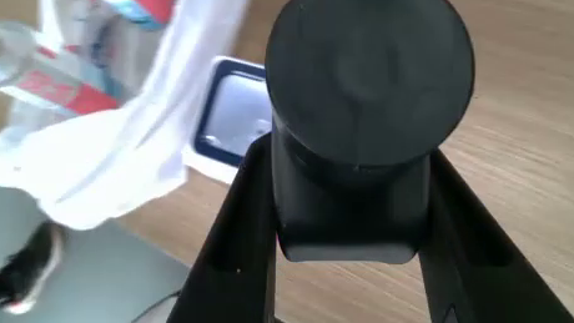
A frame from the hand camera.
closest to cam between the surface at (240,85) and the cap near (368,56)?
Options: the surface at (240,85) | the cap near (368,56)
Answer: the cap near (368,56)
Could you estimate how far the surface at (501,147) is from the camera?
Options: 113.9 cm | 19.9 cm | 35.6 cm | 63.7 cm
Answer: 35.6 cm
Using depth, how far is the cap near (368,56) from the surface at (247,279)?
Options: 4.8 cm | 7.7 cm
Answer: 4.8 cm
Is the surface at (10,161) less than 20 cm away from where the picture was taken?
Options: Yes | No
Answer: No
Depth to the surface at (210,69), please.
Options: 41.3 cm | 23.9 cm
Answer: 41.3 cm
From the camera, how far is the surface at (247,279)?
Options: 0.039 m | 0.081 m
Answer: 0.081 m
